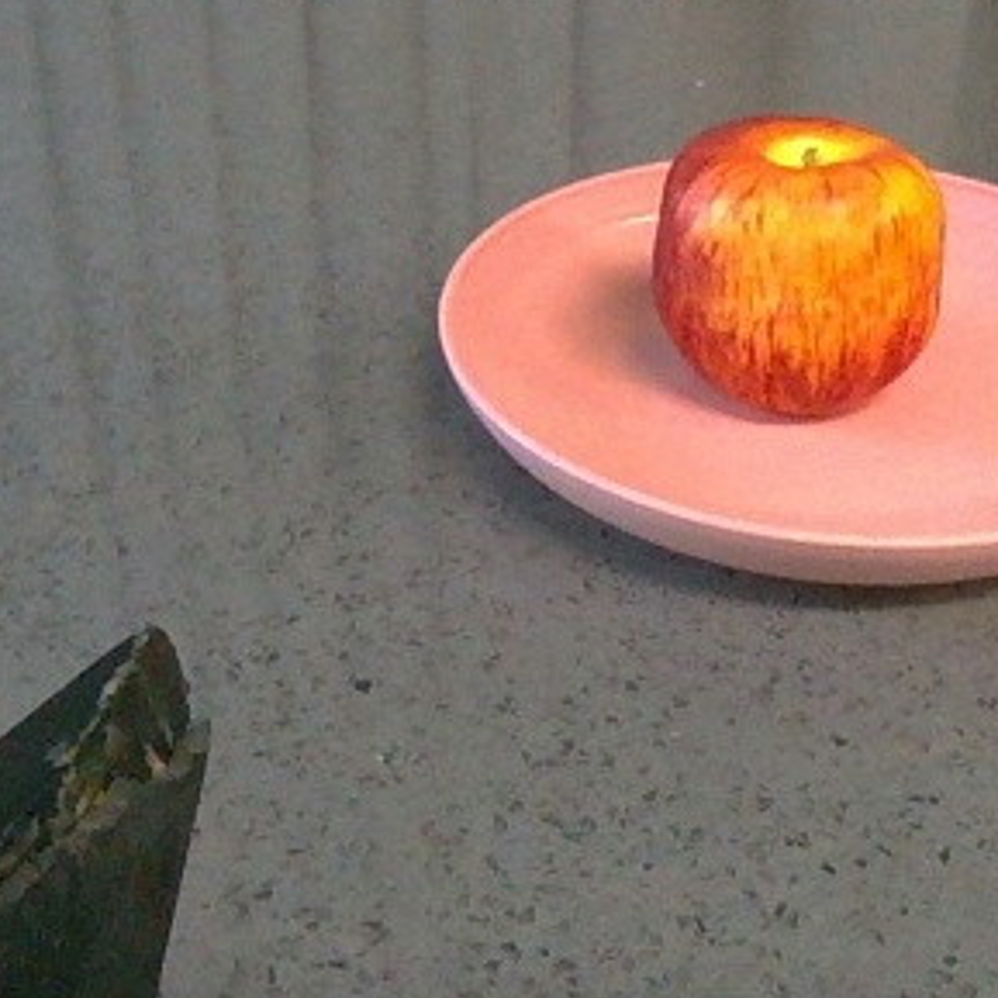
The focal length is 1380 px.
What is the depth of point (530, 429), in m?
0.317
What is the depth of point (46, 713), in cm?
8.6
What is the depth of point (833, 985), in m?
0.209
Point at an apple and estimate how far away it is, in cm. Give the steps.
Position in the image: (799, 250)
Edge pixels: (799, 119), (799, 416)
Span in pixels = 416 - 119 = 297 px
Real span ≈ 7.2 cm
Depth = focal length × real span / span in pixels = 1380 × 7.2 / 297 = 33.5 cm
